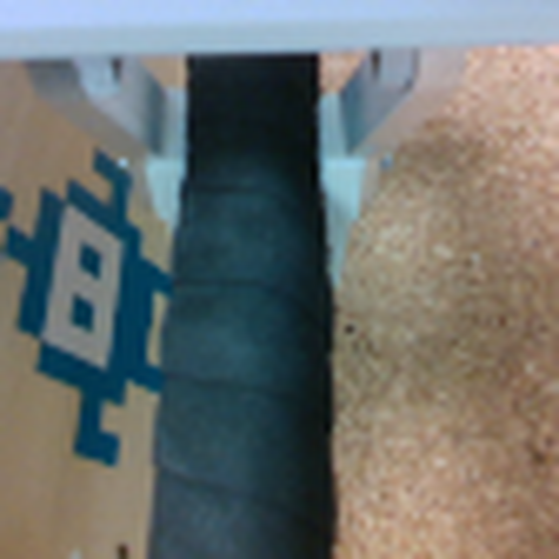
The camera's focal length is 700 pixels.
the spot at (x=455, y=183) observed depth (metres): 0.284
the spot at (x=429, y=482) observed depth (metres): 0.241
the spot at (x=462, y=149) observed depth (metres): 0.289
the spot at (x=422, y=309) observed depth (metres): 0.268
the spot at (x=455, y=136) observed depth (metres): 0.292
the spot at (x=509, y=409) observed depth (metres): 0.241
